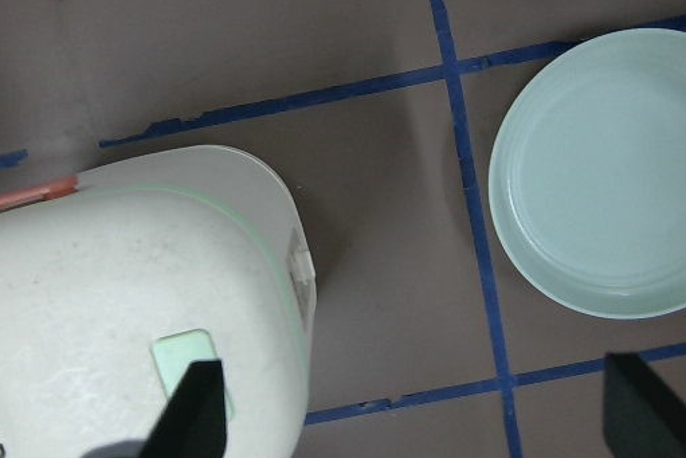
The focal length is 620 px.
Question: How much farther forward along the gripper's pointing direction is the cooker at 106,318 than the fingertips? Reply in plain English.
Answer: The cooker at 106,318 lies ahead of the gripper tips, along the gripper axis, by 0.100 m.

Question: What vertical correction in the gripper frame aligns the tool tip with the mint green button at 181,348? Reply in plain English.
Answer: The up/down move of the end effector in its own frame that lines it up with the mint green button at 181,348 is 0.041 m down.

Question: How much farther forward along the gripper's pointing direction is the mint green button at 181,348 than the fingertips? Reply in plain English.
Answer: The mint green button at 181,348 lies ahead of the gripper tips, along the gripper axis, by 0.101 m.

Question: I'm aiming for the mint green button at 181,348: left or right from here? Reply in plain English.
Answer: In this image, the mint green button at 181,348 sits on the gripper's left.

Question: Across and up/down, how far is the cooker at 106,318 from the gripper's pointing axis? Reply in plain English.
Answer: The sideways and vertical offset from the gripper's axis to the cooker at 106,318 is 0.121 m to the left and 0.028 m down.

